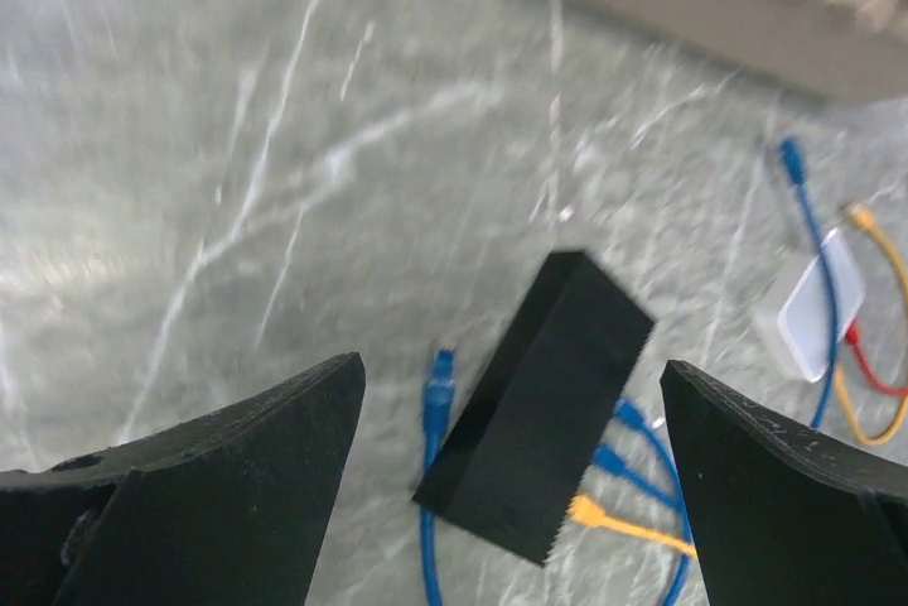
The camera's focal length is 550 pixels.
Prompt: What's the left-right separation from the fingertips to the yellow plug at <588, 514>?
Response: right: 3.4 centimeters

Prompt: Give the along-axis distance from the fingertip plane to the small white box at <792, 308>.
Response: approximately 15.9 centimeters

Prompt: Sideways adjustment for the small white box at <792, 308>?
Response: right: 18.6 centimeters

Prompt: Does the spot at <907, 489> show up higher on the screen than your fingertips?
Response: no

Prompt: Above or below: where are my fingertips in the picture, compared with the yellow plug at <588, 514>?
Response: above

